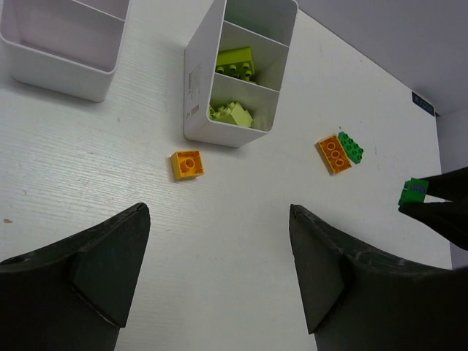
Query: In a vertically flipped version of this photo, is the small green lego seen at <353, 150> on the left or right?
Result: right
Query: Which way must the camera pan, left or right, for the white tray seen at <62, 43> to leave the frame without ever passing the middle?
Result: right
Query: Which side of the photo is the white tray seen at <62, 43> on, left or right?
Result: left
